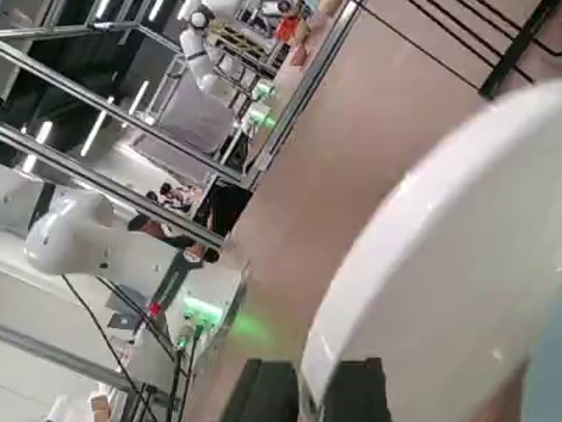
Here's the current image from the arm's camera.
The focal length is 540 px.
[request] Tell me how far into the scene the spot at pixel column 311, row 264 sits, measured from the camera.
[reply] The spot at pixel column 311, row 264 sits about 749 mm away.
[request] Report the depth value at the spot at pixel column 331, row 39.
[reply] It's roughly 2198 mm from the lens.
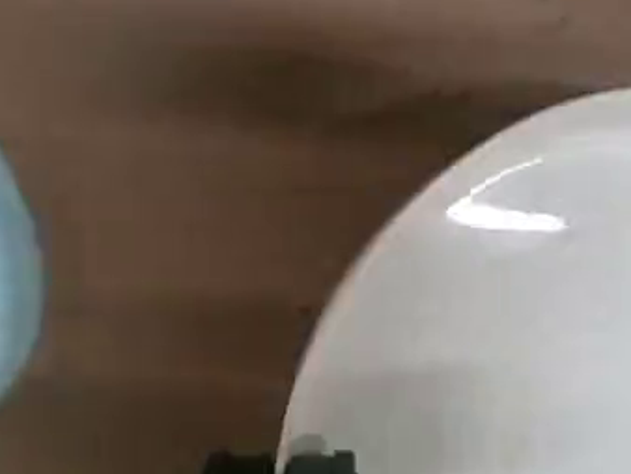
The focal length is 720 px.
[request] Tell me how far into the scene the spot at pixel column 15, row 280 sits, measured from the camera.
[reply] The spot at pixel column 15, row 280 sits about 251 mm away.
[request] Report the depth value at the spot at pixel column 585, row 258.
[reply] It's roughly 177 mm from the lens.
